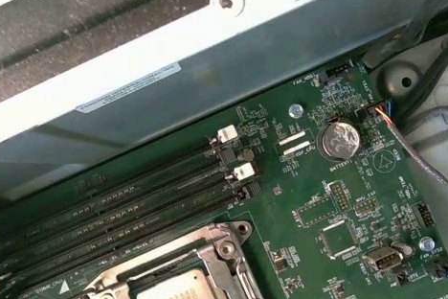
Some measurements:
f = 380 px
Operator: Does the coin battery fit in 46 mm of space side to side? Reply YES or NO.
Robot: YES
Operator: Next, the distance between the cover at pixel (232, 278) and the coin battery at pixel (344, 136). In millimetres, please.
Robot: 94 mm
